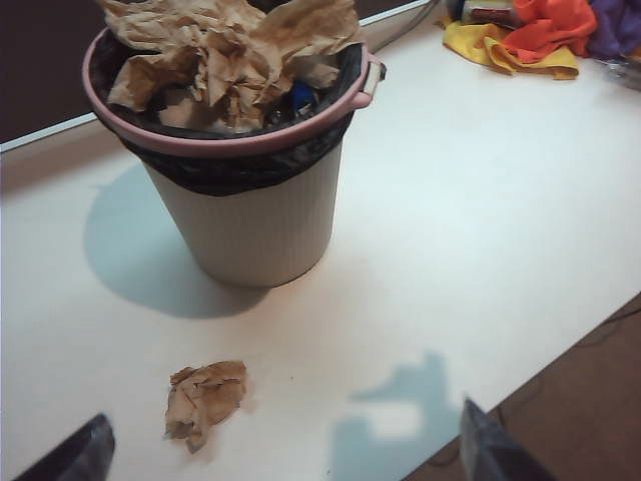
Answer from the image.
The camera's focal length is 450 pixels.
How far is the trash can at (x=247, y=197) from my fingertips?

About 0.328m.

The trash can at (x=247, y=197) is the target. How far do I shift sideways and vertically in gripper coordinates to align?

Left 0.067m and down 0.084m.

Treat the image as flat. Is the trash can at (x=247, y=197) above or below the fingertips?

Above.

